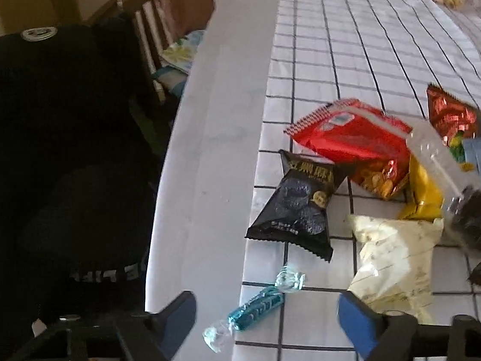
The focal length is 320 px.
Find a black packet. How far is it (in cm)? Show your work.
Pixel: (298, 207)
Endpoints: (289, 243), (313, 160)
Size in the image = √((313 − 289)² + (243 − 160)²) = 86 px
Actual size ≈ 5.8 cm
Distance from the camera = focal length × actual size / size in the image = 320 × 5.8 / 86 = 21.6 cm
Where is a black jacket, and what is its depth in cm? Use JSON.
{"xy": [26, 175], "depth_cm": 40.8}
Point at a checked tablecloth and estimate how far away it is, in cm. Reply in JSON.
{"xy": [377, 42], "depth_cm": 39.3}
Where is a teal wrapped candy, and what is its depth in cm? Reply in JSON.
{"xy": [255, 308], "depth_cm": 18.6}
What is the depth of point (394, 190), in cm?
21.4
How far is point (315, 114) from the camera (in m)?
0.268
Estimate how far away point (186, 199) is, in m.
0.237
